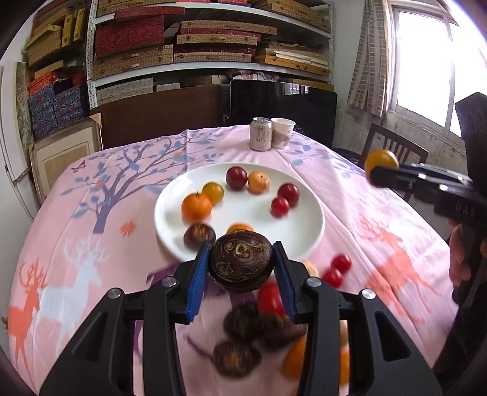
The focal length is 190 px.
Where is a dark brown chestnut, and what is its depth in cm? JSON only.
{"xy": [198, 233], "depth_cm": 23.2}
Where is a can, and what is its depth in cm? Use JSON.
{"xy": [261, 127], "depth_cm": 48.9}
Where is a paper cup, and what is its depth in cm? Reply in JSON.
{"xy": [283, 127], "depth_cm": 50.0}
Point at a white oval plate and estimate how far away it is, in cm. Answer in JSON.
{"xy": [300, 230], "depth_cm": 27.2}
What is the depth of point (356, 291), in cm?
19.0
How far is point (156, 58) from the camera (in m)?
0.809
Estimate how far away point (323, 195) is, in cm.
35.7
